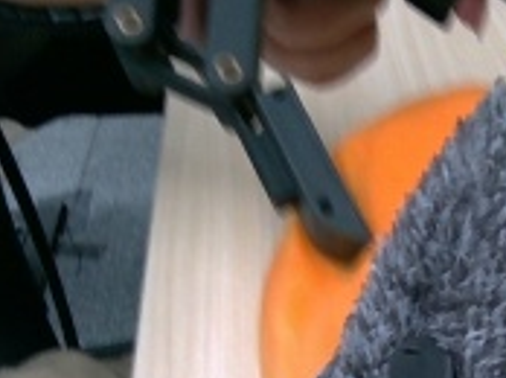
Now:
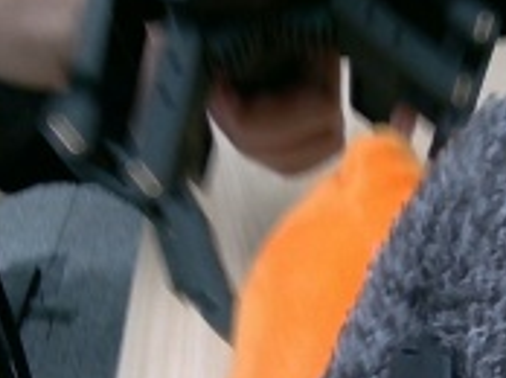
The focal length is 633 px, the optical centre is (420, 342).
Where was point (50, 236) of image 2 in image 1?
[74, 172]
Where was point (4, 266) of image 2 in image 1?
[32, 194]
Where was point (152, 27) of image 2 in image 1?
out of view
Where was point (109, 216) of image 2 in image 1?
[130, 150]
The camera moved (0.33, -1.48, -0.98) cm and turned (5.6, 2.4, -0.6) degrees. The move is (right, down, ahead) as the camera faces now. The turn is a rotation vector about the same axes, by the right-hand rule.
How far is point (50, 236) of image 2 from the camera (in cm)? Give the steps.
Same point in image 1: (74, 172)
Lens distortion: small
Without the rotation = (74, 172) rotated by (-5.6, -2.4, 0.6) degrees = (48, 230)
Disparity in y = 230 - 236 = -6 px, too small to triangulate
Depth ≈ 150.9 cm
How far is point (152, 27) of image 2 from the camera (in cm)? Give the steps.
Same point in image 1: out of view, so can't triangulate
Depth ≈ 17.8 cm
